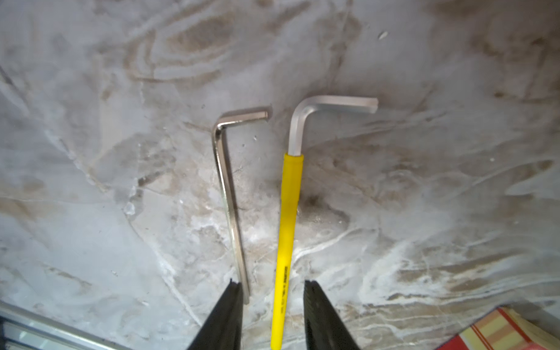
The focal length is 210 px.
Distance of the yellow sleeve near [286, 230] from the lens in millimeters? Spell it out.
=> One hundred ten millimetres
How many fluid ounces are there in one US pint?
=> 16 US fluid ounces
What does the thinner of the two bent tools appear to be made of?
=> It appears to be made of metal.
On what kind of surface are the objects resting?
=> They are resting on a grey and brown surface with a marble-like pattern.
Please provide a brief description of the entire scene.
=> Two L-shaped hex keys lie side by side, the thicker one having a yellow covering on its long arm. Two dark gripper fingers extend from the bottom edge of the view. Part of a red and yellow object is visible in the lower right corner.
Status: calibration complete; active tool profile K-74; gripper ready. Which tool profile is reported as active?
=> The active tool profile is K-74.
